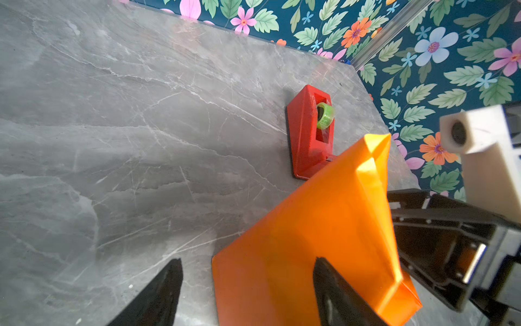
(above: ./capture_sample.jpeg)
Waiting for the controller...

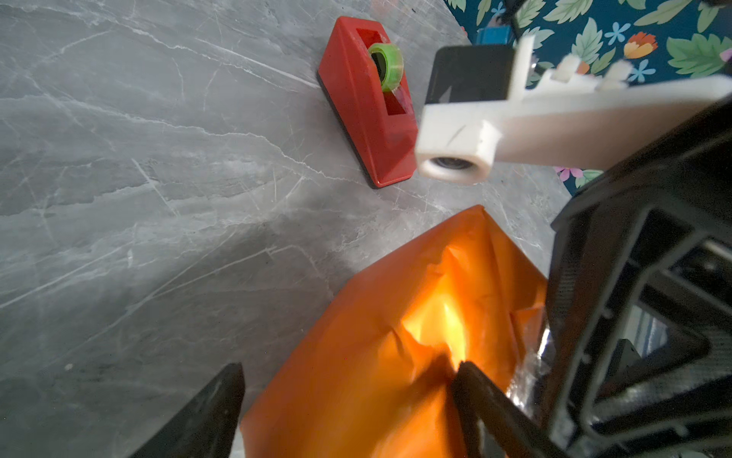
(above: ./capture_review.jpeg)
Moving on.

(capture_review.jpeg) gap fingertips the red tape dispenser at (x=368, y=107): 23 centimetres
